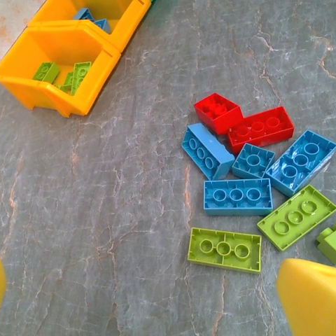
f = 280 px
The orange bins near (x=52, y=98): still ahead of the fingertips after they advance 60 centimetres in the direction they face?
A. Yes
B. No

B. No

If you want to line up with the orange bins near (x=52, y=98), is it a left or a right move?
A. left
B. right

A. left

